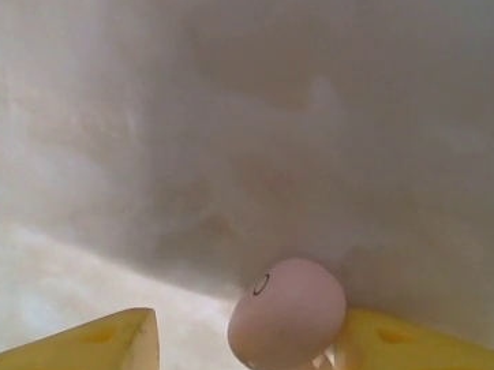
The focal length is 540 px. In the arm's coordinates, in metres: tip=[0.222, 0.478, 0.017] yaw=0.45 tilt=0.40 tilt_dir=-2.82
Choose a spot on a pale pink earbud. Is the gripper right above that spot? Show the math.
Pale pink earbud: pixel (284, 314)
Going straight down, the gripper lands at: (246, 334)
Gap right in the image ≈ 0.008 m
Gap up in the image ≈ 0.010 m
Image right, in the arm's axes = (cos(yaw), sin(yaw)) = (cos(0.45), sin(0.45)) = (0.900, 0.435)
Image up, in the arm's axes = (-sin(yaw), cos(yaw)) = (-0.435, 0.900)
Move = gap right · image right + gap up · image up = 0.008 · (0.900, 0.435) + 0.010 · (-0.435, 0.900) = (0.003, 0.012) m
Target = tip + move = (0.222, 0.478) + (0.003, 0.012) = (0.225, 0.490) m
Distance to move = √(0.003² + 0.012²) = 0.012 m
Lined up (within 0.02 m)? 0.012 < 0.02, so yes
